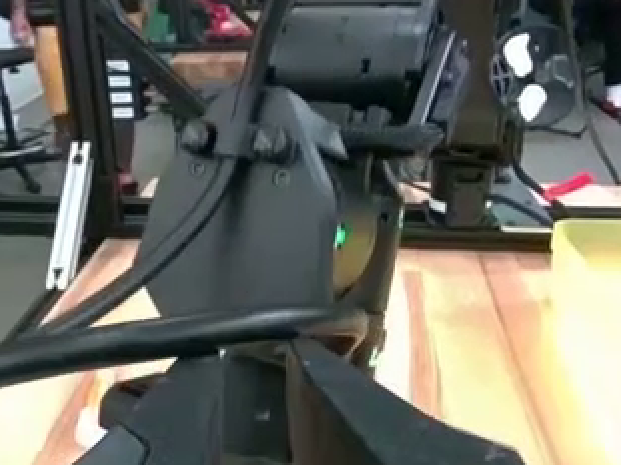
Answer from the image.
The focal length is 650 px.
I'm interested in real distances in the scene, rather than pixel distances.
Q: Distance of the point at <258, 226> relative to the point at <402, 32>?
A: approx. 10.9 cm
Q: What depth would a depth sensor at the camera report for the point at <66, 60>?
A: approx. 59.2 cm
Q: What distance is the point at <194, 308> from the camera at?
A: approx. 19.2 cm
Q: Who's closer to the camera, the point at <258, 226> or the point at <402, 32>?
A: the point at <258, 226>
